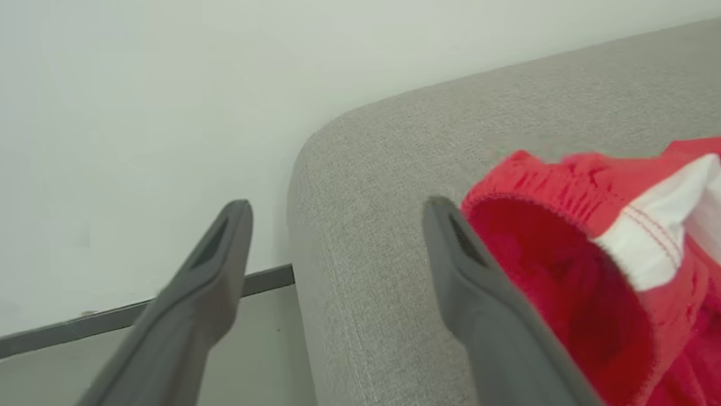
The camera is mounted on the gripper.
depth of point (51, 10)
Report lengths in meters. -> 0.349 meters.
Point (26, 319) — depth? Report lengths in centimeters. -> 58.2 centimeters.
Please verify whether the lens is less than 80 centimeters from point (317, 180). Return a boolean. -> True
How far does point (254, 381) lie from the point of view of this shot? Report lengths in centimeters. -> 56.4 centimeters.
